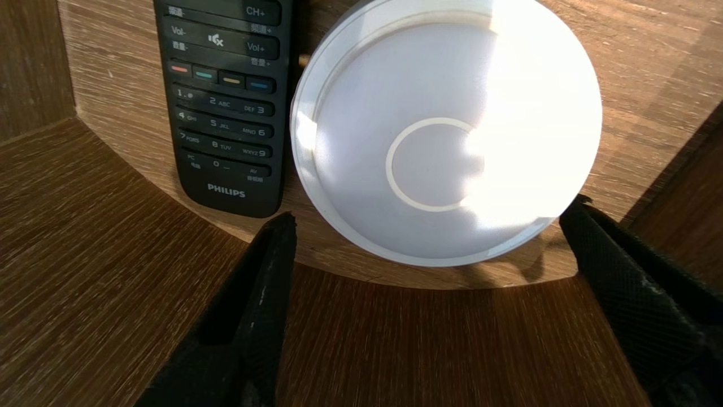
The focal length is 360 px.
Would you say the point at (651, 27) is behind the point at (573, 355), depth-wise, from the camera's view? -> no
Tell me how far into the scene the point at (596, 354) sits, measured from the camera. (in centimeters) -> about 14.8 centimeters
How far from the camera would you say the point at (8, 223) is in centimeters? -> about 13.0 centimeters
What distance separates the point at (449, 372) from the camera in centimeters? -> about 15.6 centimeters
